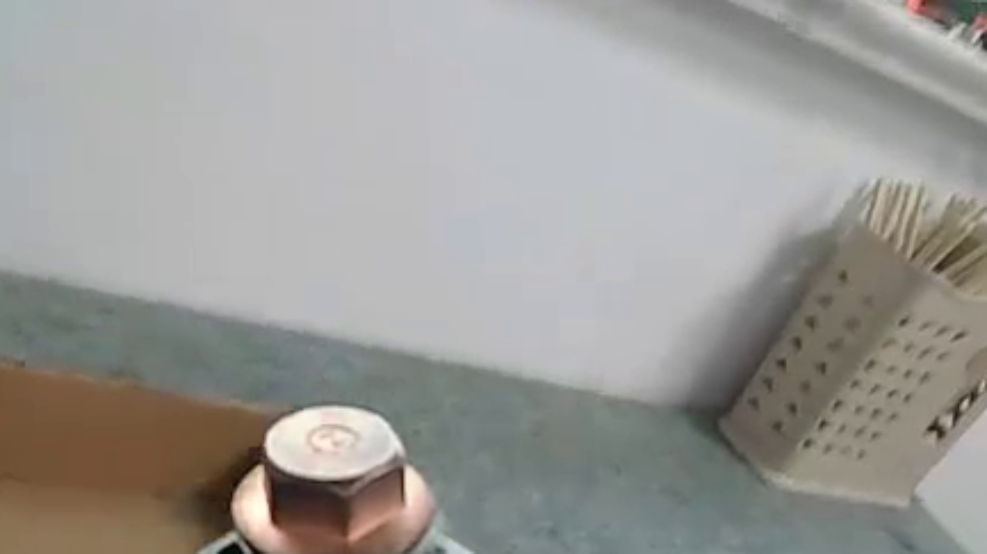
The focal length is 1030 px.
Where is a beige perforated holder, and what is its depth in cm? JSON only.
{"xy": [883, 368], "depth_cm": 62.3}
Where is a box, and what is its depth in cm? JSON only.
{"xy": [37, 493], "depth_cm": 38.4}
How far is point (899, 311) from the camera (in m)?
0.60
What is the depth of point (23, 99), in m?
0.45
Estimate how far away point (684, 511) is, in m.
0.59
